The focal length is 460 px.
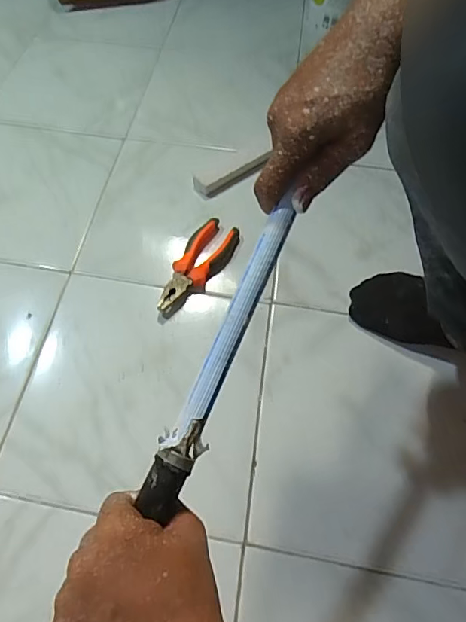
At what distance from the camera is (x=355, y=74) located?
0.312 meters

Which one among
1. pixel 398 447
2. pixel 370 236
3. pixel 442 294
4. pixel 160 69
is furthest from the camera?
pixel 160 69

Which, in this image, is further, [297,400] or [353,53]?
[297,400]

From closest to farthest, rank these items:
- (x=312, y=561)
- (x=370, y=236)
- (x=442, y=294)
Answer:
(x=442, y=294)
(x=312, y=561)
(x=370, y=236)

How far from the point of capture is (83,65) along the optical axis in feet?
3.124

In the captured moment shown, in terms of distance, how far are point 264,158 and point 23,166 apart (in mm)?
428

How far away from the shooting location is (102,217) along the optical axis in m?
0.717

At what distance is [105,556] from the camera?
0.277 meters

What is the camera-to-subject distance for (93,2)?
1.049 m

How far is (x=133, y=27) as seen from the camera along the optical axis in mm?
1028

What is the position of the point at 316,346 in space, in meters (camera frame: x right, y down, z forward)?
(0.112, 0.044, 0.640)

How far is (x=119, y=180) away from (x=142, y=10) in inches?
24.06

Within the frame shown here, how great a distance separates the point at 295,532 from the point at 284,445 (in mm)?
91

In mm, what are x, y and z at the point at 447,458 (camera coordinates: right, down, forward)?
(257, 174, 594)

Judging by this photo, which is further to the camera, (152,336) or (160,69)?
(160,69)

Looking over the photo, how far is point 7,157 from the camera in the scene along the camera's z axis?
76.1 centimetres

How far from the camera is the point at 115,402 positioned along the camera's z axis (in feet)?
1.956

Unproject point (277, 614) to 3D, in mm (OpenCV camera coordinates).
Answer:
(43, 307, 508)

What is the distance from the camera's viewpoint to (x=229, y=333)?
0.334 m

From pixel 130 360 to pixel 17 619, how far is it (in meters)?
0.291

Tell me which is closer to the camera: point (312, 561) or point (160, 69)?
point (312, 561)

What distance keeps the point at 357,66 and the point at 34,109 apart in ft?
2.520

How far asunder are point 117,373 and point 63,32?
0.907 m
